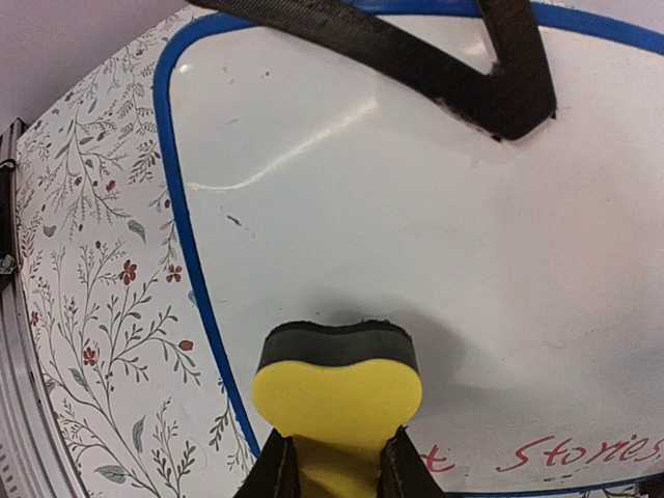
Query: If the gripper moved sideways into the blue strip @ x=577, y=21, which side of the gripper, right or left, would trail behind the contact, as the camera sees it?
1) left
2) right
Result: 1
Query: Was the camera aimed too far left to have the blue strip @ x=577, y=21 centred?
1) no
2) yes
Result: 2
